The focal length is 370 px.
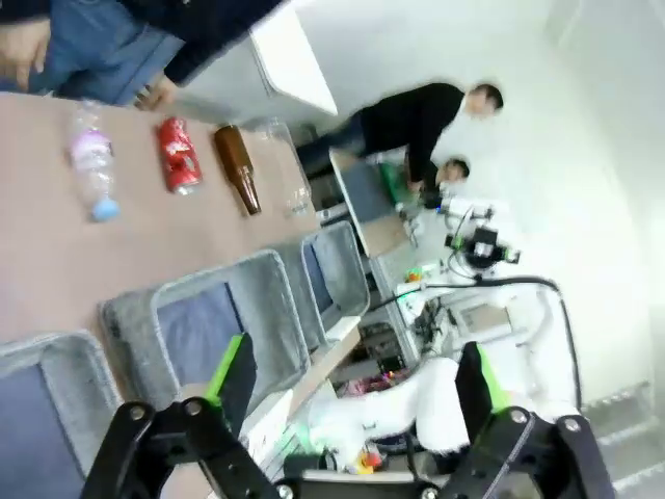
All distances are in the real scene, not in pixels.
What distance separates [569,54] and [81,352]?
14.264 ft

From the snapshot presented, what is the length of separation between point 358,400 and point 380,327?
1242 mm

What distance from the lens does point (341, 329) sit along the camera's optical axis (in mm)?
808

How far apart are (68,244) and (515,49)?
4.129 metres

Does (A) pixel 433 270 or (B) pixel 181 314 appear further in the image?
(A) pixel 433 270

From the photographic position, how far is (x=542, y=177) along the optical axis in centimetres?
327.1

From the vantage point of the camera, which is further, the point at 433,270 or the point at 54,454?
the point at 433,270

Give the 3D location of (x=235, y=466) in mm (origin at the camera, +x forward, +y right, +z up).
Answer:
(83, -26, -49)

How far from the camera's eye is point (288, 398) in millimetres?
568

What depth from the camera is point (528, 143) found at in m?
3.274

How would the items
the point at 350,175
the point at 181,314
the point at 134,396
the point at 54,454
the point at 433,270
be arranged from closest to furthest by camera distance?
the point at 54,454 < the point at 134,396 < the point at 181,314 < the point at 350,175 < the point at 433,270

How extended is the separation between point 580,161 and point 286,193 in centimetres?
341.3

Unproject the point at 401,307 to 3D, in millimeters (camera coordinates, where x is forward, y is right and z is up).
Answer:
(1990, 331, -206)

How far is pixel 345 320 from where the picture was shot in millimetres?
868

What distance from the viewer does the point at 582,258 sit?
3225 mm

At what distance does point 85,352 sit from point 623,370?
4.541 metres

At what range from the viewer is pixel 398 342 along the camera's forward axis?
211.2cm

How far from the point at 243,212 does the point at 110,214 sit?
35.1cm

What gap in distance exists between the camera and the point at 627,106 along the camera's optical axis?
2412 mm

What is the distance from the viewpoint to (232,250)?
0.700 metres

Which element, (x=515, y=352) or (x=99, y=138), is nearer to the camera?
(x=99, y=138)

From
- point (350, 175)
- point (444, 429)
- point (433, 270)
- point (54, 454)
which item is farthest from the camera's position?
point (433, 270)

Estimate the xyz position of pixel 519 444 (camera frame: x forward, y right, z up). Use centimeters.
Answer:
(8.5, 4.8, -4.7)
